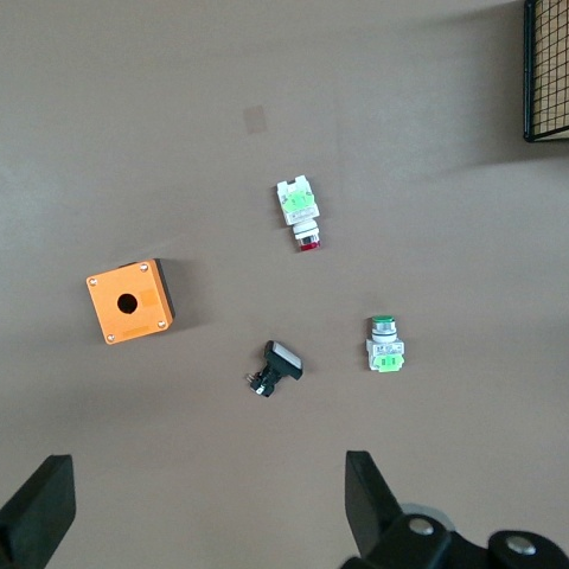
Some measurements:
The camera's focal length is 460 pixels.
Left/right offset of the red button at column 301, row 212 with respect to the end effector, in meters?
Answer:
My estimate is 0.077 m right.
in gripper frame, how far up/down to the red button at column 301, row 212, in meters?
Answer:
Move 0.117 m up.
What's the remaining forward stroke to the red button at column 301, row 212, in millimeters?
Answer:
366 mm.
